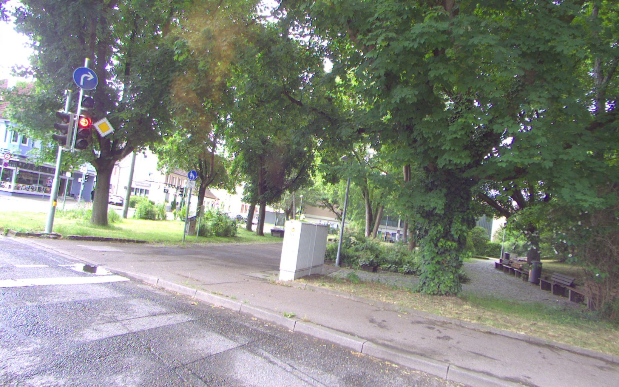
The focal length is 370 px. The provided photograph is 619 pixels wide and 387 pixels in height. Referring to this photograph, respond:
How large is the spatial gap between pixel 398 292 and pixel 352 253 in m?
6.18

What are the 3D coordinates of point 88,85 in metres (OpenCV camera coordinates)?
(-6.17, -2.87, 10.75)

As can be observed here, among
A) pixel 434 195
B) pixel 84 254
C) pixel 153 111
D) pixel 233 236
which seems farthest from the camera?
pixel 233 236

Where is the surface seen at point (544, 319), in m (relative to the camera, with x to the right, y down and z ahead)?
(4.99, 2.57, 7.67)

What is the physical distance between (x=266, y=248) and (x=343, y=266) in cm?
488

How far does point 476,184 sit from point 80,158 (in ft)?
48.0

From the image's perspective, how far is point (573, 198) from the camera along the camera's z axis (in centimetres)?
581

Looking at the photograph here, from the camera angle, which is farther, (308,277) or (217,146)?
(217,146)

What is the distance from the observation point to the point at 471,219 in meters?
8.14

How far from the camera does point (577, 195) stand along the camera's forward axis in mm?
5814

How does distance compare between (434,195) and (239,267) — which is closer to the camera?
(434,195)

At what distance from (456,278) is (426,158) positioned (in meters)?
2.87

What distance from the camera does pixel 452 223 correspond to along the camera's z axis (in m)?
8.39

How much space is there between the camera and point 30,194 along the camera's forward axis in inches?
1536

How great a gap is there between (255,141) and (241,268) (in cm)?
1330

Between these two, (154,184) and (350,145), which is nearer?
(350,145)

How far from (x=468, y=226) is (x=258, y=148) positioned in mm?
15277

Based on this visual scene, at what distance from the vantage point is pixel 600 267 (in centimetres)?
779

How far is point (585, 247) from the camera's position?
21.8ft

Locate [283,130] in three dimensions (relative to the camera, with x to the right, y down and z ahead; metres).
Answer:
(-0.95, -2.18, 13.77)

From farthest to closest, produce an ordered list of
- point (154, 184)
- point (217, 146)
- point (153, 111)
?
point (154, 184) → point (217, 146) → point (153, 111)

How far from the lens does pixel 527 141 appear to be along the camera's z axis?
6.68 meters

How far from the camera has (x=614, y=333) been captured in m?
6.94
